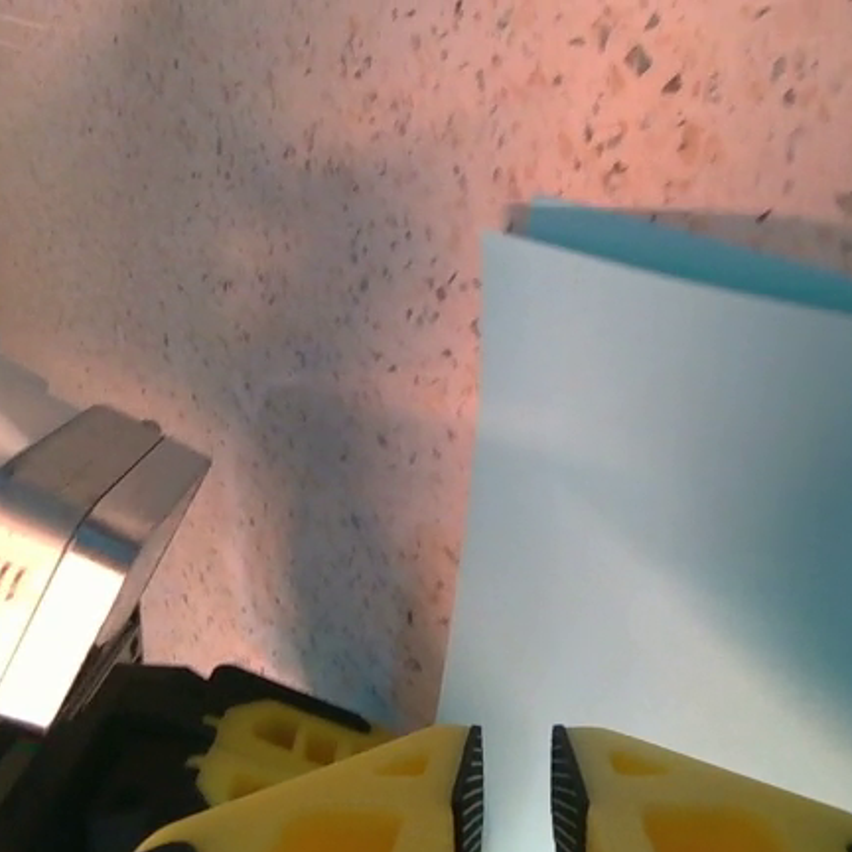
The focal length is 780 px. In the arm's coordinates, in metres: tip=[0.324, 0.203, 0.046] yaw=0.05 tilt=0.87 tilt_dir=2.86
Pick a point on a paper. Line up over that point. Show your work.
Paper: at (781, 545)
Going straight down, the gripper lands at: (707, 664)
Error right in the image ≈ 0.011 m
Error up in the image ≈ 0.021 m
Image right, in the arm's axes = (cos(yaw), sin(yaw)) = (cos(0.05), sin(0.05)) = (0.999, 0.050)
Image up, in the arm's axes = (-sin(yaw), cos(yaw)) = (-0.050, 0.999)
Move = error right × image right + error up × image up = 0.011 × (0.999, 0.050) + 0.021 × (-0.050, 0.999) = (0.010, 0.022) m
New position = tip + move = (0.324, 0.203) + (0.010, 0.022) = (0.334, 0.225) m
Distance to move = √(0.010² + 0.022²) = 0.024 m
Lined up before the move (within 0.02 m)? 0.024 ≥ 0.02, so no
